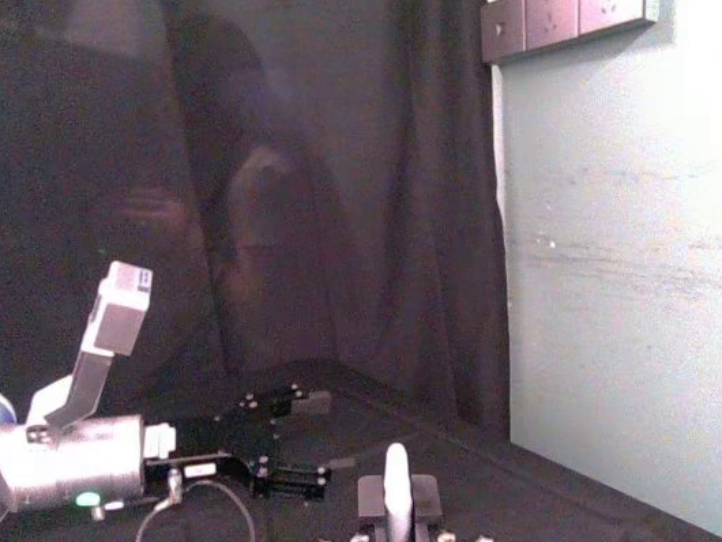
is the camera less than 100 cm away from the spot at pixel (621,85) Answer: Yes.
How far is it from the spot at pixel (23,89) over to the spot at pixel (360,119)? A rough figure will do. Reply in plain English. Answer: Measured point to point, the spot at pixel (23,89) and the spot at pixel (360,119) are 47 cm apart.
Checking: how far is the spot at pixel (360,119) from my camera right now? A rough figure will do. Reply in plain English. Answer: Measured from the camera, the spot at pixel (360,119) is 88 cm away.
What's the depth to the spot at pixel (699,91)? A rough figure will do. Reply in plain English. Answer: From the lens, the spot at pixel (699,91) is about 67 cm away.
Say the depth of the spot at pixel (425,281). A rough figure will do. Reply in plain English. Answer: The camera is separated from the spot at pixel (425,281) by 95 cm.
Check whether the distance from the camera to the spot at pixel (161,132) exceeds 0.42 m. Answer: Yes.
